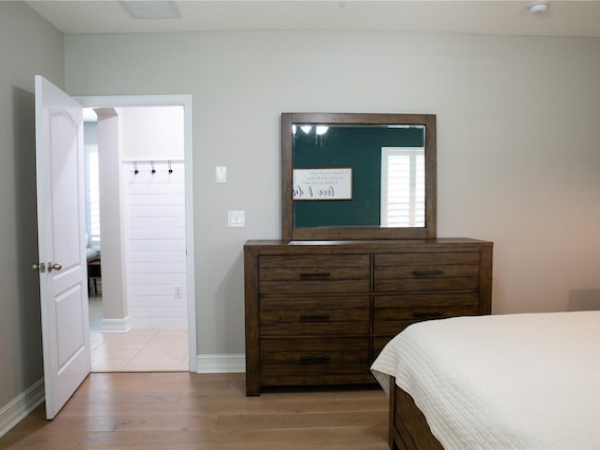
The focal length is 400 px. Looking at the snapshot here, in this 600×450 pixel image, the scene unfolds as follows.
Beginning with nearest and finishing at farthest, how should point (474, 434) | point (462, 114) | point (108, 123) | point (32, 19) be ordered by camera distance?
point (474, 434)
point (32, 19)
point (462, 114)
point (108, 123)

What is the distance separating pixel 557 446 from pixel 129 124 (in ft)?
13.4

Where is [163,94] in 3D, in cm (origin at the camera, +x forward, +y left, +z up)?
(291, 101, 96)

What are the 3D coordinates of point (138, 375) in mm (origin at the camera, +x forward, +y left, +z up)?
(2957, 1207, -1127)

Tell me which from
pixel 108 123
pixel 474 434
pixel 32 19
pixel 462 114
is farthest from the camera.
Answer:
pixel 108 123

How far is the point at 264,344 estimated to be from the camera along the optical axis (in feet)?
8.52

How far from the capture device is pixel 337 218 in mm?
2926

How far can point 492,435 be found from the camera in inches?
41.8

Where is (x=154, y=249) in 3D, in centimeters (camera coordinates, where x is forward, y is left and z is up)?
(409, 150, -26)

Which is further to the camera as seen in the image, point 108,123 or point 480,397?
point 108,123

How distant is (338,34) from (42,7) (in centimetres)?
197

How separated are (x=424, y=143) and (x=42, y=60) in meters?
2.71

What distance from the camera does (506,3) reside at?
2530 mm

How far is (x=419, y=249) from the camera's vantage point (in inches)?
103

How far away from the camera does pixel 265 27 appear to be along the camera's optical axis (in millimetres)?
2857

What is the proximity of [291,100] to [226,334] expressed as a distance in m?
1.82

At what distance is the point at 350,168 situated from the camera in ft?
9.58

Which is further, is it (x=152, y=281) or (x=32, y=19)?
(x=152, y=281)

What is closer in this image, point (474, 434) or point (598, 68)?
point (474, 434)

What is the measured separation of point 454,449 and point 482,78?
8.83 feet

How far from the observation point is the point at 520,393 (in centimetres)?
115

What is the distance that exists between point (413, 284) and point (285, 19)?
2.00m

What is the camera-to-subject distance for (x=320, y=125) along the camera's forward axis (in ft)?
9.46
